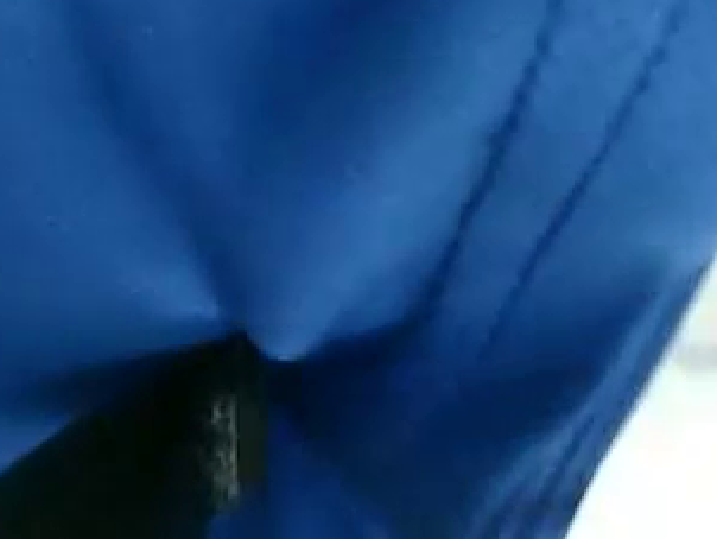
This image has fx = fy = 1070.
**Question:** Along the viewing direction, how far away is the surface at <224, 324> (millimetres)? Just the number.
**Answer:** 124

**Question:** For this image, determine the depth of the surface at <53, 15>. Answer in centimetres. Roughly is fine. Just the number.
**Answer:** 10

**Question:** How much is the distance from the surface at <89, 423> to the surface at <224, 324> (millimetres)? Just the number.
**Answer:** 20

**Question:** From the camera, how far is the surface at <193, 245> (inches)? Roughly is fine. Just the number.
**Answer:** 5

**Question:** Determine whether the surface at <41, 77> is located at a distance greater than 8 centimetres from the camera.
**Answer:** Yep.

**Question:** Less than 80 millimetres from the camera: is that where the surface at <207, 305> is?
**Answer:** Nope.

